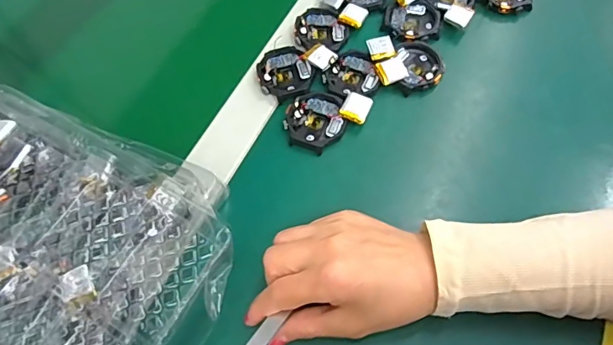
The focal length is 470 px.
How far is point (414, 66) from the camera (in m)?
0.39
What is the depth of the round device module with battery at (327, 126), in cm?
37.7
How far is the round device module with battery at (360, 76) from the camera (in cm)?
39.9
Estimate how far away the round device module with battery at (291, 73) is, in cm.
39.8
